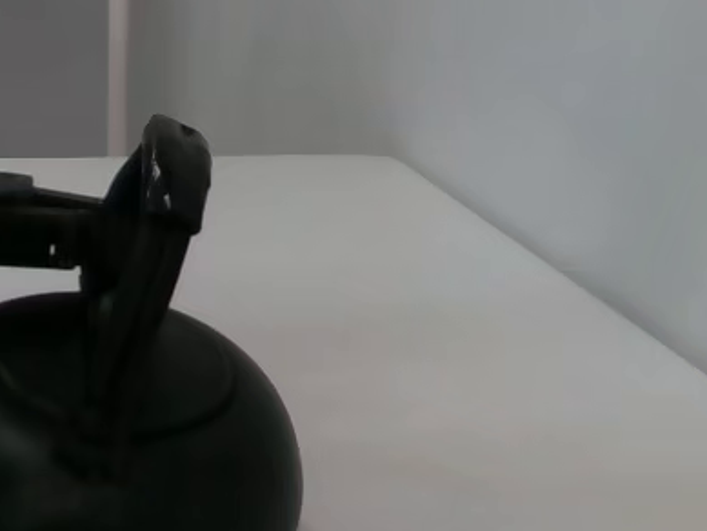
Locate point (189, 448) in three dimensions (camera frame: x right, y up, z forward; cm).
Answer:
(-4.5, -5.0, 29.9)

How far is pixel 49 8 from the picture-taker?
1277 millimetres

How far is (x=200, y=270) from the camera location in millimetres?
613

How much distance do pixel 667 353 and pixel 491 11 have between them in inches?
9.84

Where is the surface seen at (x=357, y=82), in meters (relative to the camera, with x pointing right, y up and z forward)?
(0.003, 0.145, 0.871)

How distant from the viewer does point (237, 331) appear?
54.9cm

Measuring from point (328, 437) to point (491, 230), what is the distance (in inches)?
11.18

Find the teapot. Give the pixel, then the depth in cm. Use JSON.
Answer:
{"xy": [82, 491], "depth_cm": 28.4}

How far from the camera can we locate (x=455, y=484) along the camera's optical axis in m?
0.446

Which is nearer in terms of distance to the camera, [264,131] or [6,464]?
[6,464]

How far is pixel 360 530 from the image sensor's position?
1.350 ft

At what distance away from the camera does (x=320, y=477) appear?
44.0 cm

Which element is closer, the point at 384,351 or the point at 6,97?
the point at 384,351

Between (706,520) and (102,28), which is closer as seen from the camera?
(706,520)

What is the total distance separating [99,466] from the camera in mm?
287

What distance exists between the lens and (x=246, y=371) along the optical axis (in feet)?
1.111

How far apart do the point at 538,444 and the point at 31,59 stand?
99.8 cm

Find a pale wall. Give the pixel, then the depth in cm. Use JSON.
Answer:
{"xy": [564, 82], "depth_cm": 64.6}

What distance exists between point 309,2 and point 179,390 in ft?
2.195
